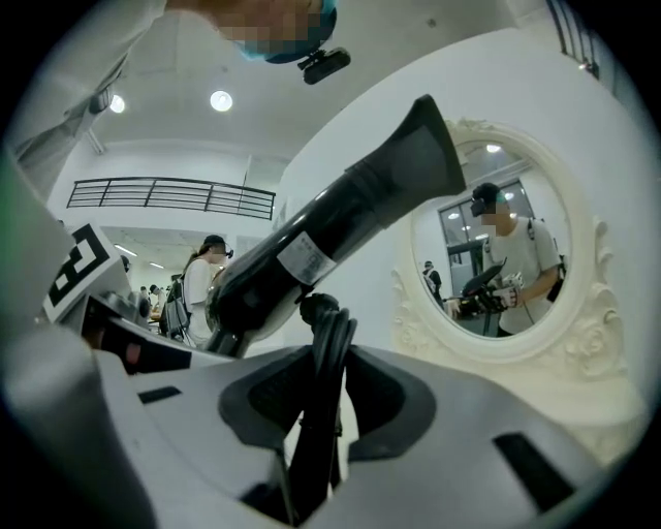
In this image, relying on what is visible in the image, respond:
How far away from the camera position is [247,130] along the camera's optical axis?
9.974ft

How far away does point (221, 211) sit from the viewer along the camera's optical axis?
3.052 metres

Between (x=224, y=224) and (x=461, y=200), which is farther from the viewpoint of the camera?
(x=224, y=224)

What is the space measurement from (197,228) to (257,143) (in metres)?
2.863

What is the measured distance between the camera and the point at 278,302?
0.417ft

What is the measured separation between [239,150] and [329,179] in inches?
173.98

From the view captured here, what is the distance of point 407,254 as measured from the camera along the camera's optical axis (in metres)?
0.499

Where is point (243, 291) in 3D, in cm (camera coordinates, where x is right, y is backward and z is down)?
(-7.7, -12.4, 2.2)

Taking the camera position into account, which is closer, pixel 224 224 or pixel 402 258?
pixel 402 258

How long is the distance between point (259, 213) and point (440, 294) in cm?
400.3

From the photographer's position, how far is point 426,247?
0.467m

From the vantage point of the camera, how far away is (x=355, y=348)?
0.311ft

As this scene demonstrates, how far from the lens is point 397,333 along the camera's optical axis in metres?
0.489

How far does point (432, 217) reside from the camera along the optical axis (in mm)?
452

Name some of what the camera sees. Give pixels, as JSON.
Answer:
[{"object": "barrel", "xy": [341, 232]}, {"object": "black cord", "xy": [321, 414]}]

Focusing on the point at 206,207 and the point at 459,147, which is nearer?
the point at 459,147

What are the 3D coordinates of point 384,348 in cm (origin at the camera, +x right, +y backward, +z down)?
(19.8, -52.8, 30.9)

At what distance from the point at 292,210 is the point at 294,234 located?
1.173 meters
